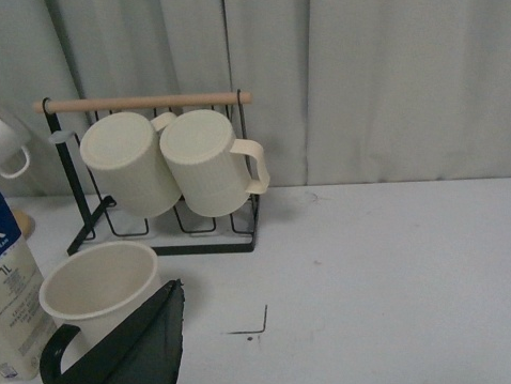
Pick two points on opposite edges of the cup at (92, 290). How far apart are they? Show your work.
Actual size ≈ 9.3 cm
Endpoints: (56, 322), (145, 245)
Size in the image = √((145 - 56)² + (322 - 245)²) = 118 px
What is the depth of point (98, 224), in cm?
57.2
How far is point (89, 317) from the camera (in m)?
0.321
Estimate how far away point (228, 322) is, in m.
0.427
